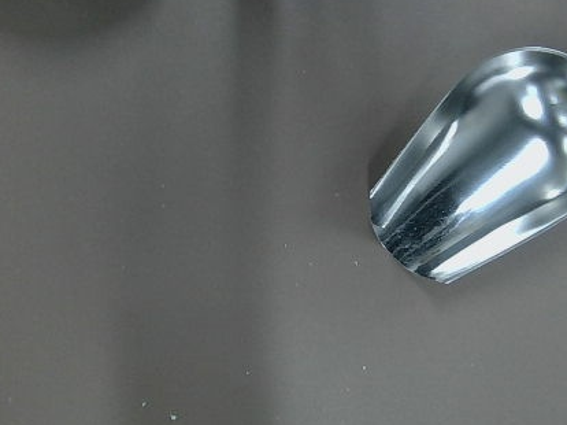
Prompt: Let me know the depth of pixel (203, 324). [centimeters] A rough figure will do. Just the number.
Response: 39

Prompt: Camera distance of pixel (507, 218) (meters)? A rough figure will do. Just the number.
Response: 0.35

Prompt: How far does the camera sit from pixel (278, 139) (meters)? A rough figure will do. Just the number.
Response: 0.39

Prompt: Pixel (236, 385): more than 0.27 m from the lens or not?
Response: yes

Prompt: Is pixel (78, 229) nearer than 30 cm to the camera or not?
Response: no

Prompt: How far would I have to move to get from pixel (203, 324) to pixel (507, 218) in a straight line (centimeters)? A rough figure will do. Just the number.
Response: 19

